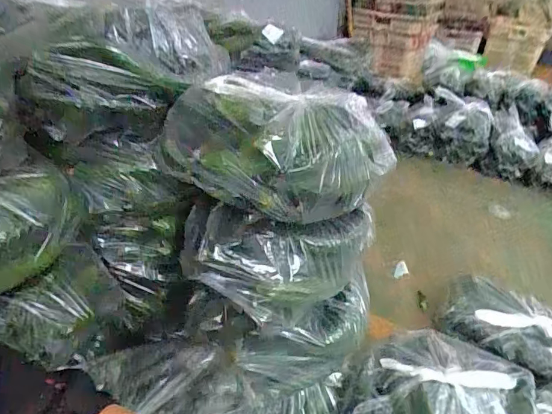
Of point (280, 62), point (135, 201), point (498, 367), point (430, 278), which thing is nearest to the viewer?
point (135, 201)

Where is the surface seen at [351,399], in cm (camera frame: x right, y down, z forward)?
(12.8, 32.5, 72.0)

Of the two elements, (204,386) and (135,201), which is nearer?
(204,386)

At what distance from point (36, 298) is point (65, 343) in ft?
0.21

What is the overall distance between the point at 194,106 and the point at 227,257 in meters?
0.20

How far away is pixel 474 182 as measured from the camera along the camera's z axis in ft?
5.71

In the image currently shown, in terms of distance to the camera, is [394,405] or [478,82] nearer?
[394,405]

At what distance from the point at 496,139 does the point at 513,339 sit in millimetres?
1161

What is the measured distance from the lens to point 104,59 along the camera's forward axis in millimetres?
537

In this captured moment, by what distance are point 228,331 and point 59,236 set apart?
0.27 meters

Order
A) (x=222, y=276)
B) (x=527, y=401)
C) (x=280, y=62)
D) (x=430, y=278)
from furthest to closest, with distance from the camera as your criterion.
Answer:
(x=280, y=62) → (x=430, y=278) → (x=527, y=401) → (x=222, y=276)

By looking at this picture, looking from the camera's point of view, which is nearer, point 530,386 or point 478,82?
point 530,386

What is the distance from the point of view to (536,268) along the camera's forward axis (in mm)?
1321

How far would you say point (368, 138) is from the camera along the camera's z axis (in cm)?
58.9

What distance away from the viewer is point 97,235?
65.4 cm

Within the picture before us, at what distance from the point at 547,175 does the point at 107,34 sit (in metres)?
1.74

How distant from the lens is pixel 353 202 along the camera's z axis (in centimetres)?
56.9

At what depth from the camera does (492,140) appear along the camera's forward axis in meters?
1.81

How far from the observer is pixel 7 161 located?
497 mm

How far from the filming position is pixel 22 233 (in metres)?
0.48

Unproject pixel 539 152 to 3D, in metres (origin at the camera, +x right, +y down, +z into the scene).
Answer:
(1.083, -0.224, 1.761)

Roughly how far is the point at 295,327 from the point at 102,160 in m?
0.36

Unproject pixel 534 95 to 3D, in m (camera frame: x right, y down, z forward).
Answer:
(1.207, -0.518, 1.995)
